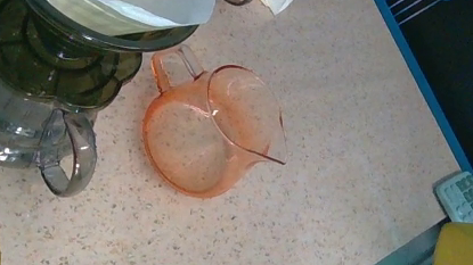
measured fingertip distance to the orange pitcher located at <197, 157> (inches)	12
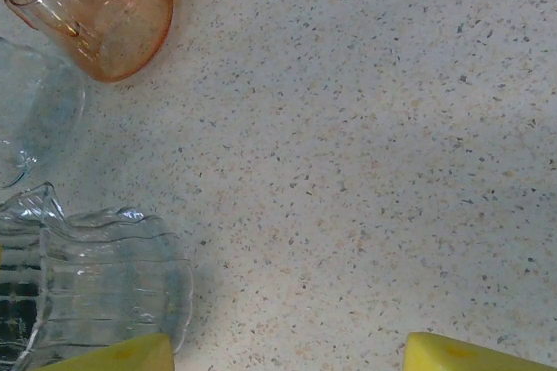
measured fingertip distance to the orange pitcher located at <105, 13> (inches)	15
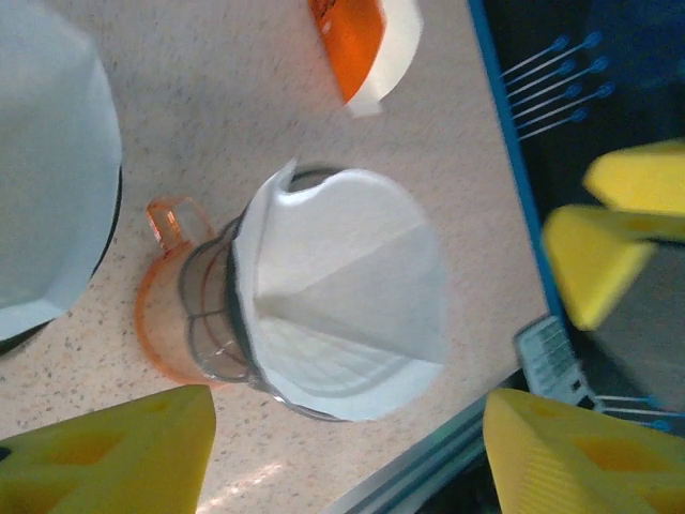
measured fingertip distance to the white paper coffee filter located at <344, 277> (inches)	5
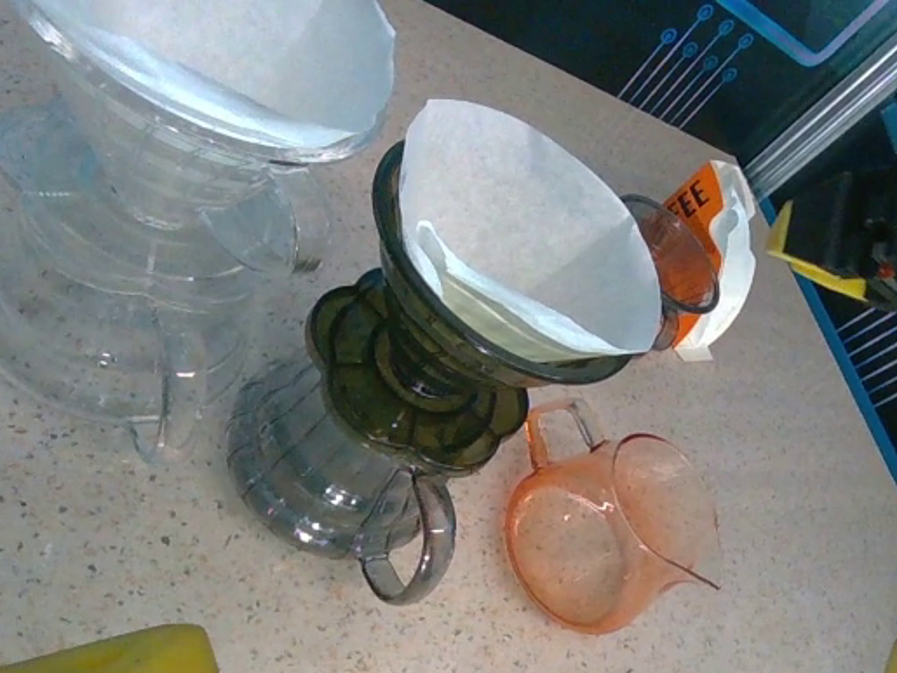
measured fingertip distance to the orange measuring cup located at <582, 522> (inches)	13
